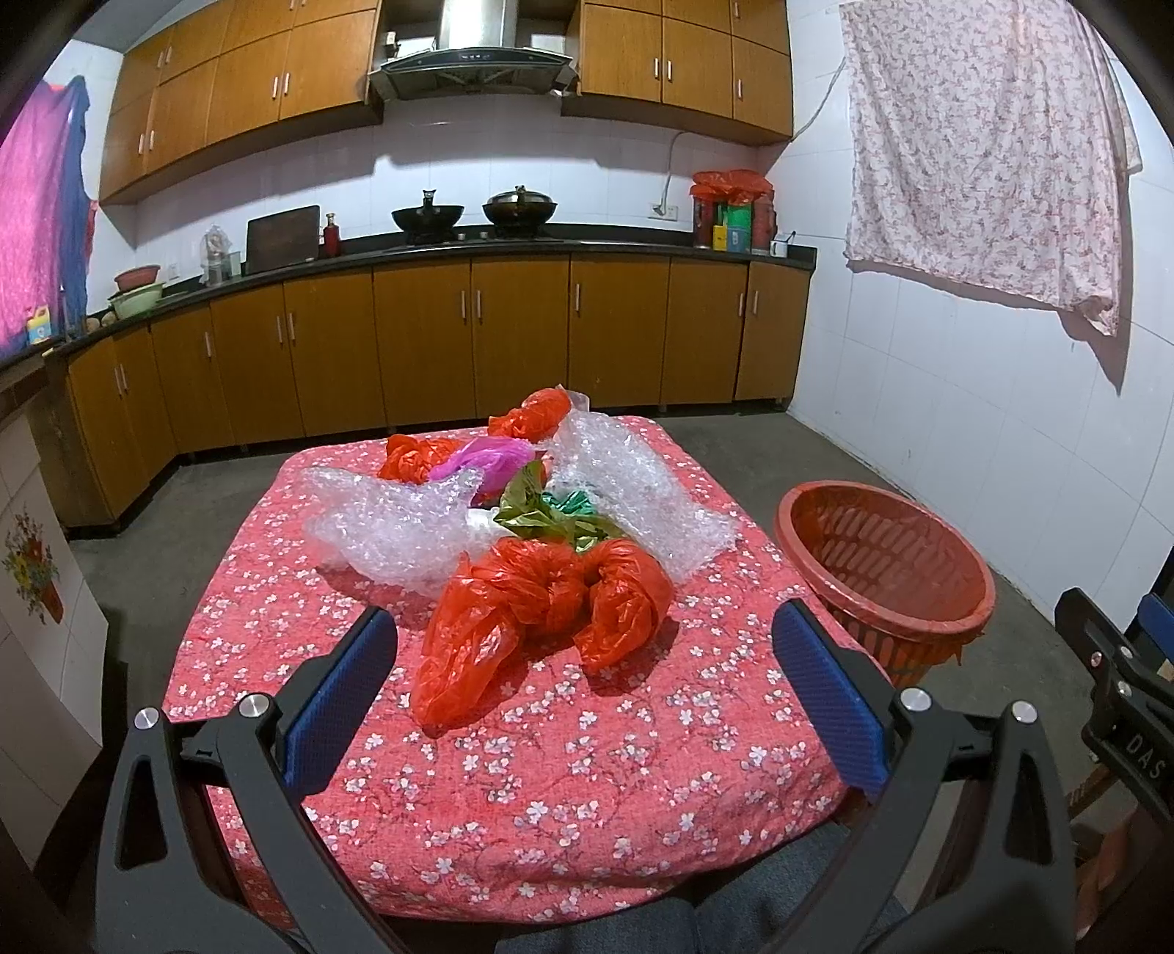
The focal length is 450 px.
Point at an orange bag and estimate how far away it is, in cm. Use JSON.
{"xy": [540, 415], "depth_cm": 41.8}
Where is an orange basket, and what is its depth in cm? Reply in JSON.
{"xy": [899, 577], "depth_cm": 48.2}
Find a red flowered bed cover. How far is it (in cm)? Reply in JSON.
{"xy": [580, 800], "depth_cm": 19.9}
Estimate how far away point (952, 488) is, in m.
1.20
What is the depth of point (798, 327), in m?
1.90
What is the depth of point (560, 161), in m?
1.81
